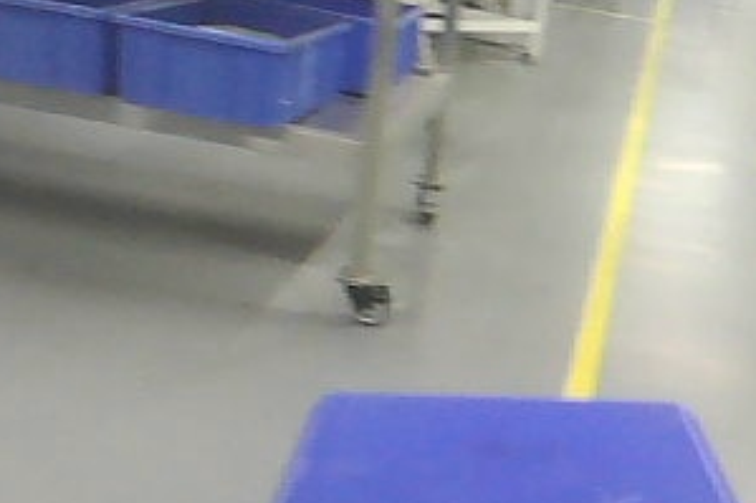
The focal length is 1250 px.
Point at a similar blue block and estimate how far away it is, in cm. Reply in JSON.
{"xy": [223, 56], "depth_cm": 232.9}
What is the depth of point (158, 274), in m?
2.618
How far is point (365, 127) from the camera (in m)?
2.454
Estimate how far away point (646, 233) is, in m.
3.208
